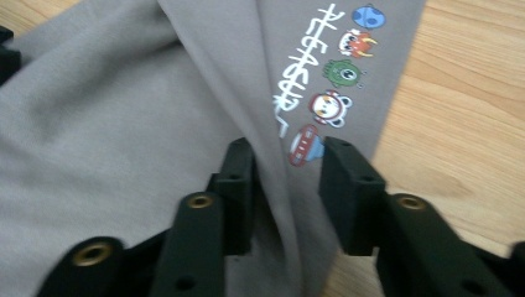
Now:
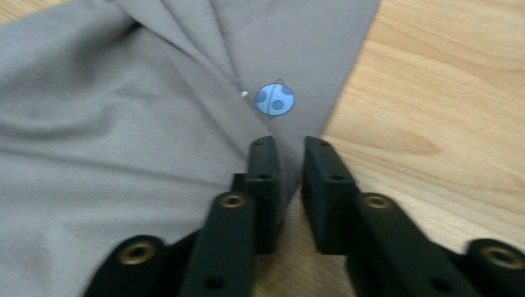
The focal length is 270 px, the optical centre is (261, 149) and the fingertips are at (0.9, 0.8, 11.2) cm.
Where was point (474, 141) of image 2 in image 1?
[508, 182]
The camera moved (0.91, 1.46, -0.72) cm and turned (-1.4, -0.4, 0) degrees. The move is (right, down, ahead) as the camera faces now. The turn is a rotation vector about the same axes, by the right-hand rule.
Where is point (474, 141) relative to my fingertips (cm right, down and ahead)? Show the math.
In image 1: (508, 182)
Lens distortion: small
Corrected for the turn = (508, 182) rotated by (1.4, 0.4, 0) degrees = (511, 176)
Parallax in x = 511 - 474 = 37 px
Pixels from centre = 511 - 261 = 250 px
Depth = (focal length * move right - pixels from centre * move ahead) / parallax = (270 * 0.91 - 250 * (-0.72)) / 37 = (245.7 - (-180)) / 37 = 425.7 / 37 = 11.5 cm
Right of the camera = (x - centre x) * depth / focal length = (474 - 261) * 11.5 / 270 = 9.1 cm
Down from the camera = (y - centre y) * depth / focal length = (141 - 149) * 11.5 / 270 = -0.3 cm
Offset = (right, down, depth) - fingertips = (9.1, -0.3, 11.5) - (0.9, 0.8, 11.2) = (8.2, -1.1, 0.3) cm
Is that point where the fingertips would close? no
